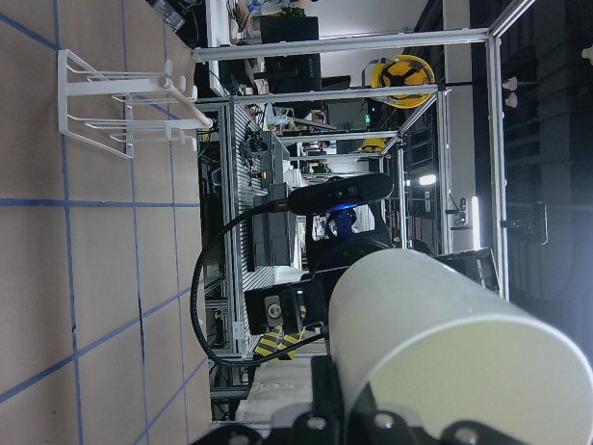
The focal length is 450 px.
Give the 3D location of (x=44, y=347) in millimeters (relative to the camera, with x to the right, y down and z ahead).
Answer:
(-354, 175, 630)

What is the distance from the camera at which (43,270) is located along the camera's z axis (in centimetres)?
63.7

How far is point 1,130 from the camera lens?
0.564m

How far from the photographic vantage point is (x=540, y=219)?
1240mm

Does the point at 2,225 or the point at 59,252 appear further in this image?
the point at 59,252

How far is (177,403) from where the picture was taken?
1.136m

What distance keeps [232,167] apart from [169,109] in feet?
2.368

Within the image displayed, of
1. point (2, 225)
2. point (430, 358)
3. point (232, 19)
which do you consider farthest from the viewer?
point (232, 19)

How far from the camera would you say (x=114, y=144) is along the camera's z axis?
0.860 metres

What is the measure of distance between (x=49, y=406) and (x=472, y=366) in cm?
65.7

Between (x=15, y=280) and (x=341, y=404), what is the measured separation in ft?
1.918

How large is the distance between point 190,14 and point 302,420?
4.590ft

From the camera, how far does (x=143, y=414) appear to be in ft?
3.088

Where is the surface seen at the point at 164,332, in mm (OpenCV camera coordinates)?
(-316, 263, 1069)

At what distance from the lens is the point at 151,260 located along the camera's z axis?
39.98 inches

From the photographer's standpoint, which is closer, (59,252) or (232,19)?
(59,252)

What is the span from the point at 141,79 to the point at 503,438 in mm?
691

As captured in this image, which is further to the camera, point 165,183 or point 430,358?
point 165,183

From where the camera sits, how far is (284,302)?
0.870 ft

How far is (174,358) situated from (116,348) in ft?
1.053

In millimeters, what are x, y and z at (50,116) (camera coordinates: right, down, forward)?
(-365, -158, 667)

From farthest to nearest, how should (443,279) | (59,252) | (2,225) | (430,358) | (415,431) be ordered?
(59,252), (2,225), (430,358), (443,279), (415,431)

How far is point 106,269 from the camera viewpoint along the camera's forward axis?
81.1 centimetres
